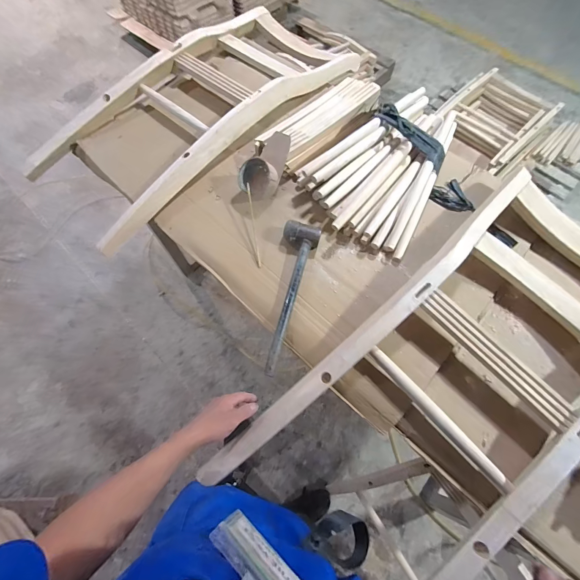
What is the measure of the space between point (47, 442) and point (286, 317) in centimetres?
131.8

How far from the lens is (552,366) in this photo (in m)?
0.587

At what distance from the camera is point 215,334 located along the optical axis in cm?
142.1

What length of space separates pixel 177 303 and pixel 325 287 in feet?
3.452

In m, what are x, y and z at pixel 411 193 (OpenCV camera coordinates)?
(0.273, -0.217, 0.683)

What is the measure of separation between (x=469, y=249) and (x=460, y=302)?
0.118 m

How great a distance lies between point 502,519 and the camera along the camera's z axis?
45.2 cm

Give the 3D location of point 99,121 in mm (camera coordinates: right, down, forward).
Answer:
(-519, -460, 825)

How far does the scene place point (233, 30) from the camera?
989 millimetres

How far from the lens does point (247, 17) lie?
39.63 inches

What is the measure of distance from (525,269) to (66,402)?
1673mm

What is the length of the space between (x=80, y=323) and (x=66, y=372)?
0.735 feet

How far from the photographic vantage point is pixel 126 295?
1.485m

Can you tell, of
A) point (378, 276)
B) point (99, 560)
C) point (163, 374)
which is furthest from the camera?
point (163, 374)

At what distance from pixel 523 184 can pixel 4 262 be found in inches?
87.41

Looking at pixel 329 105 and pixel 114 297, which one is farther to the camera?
pixel 114 297

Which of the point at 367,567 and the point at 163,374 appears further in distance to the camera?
the point at 163,374

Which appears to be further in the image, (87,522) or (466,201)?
(466,201)

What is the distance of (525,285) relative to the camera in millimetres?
589

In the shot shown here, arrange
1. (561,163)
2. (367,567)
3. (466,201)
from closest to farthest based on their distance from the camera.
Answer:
1. (466,201)
2. (367,567)
3. (561,163)

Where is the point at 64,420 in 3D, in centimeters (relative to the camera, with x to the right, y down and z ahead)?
(-94.9, 55.1, 127.6)

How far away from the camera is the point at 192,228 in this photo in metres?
0.706

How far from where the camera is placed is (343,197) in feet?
2.222
